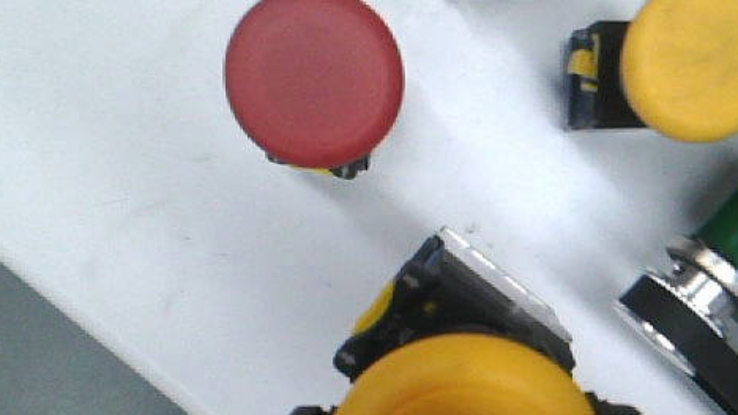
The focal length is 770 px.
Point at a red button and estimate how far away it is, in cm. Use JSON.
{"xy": [316, 74], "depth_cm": 16.8}
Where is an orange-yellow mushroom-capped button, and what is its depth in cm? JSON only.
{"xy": [704, 51], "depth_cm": 17.9}
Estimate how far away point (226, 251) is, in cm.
24.7
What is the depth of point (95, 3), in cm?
23.1
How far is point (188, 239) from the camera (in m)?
0.245
